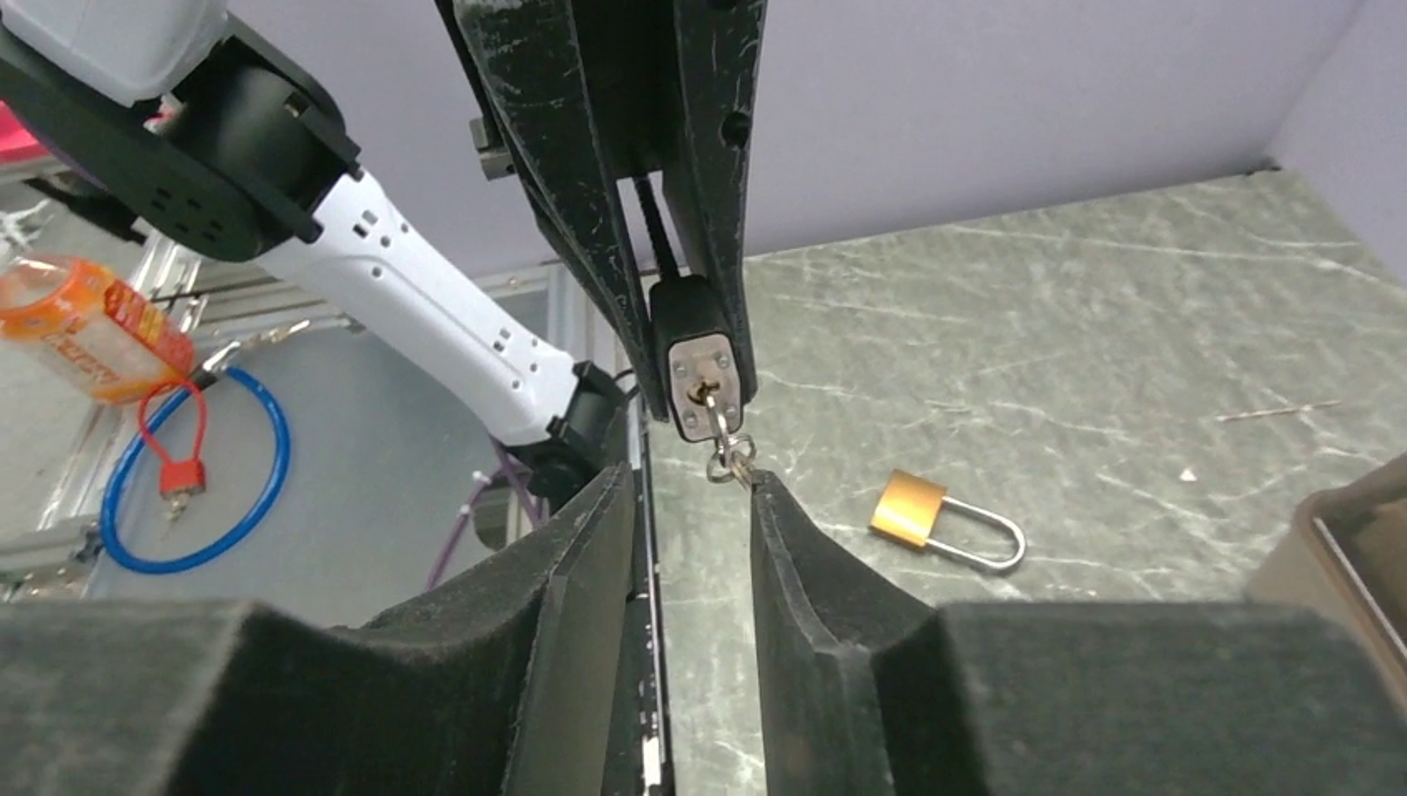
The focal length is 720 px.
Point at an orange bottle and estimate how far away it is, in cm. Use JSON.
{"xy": [90, 327], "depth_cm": 65.6}
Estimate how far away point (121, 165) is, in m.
0.314
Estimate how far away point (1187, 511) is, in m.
0.560
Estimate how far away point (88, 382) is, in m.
0.699
